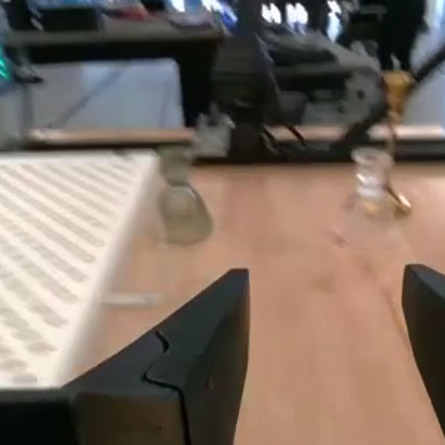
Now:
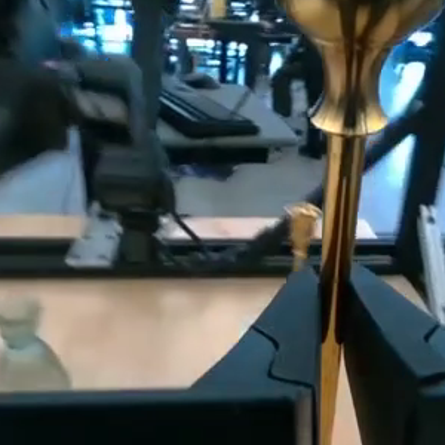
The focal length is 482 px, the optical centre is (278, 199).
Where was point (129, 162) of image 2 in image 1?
[239, 61]
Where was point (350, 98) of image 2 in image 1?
moved
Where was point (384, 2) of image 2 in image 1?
moved
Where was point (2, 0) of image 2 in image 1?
moved
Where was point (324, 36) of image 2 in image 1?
moved
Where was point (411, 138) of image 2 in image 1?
out of view
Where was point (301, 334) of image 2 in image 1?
on the gripper
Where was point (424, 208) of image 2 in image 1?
out of view
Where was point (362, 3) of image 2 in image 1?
moved
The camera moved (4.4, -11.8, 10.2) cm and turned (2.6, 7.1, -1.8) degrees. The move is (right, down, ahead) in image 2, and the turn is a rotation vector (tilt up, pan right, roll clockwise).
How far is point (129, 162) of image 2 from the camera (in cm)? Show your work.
Match in image 1: (239, 61)
Lens distortion: small
Without the rotation = (239, 61) rotated by (-2.6, -7.1, 1.8) degrees = (183, 80)
Disparity in y = 80 - 162 = -82 px
Pixels from centre = 80 - 199 = -119 px
Depth = (focal length * move down - pixels from centre * move ahead) / disparity = (482 * (-11.8) - (-119) * 10.2) / (-82) = (-5687.6 - (-1213.8)) / (-82) = -4473.8 / (-82) = 54.6 cm
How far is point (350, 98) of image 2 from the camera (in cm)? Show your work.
Match in image 1: it moved, so can't triangulate
Estimated depth: about 8.3 cm
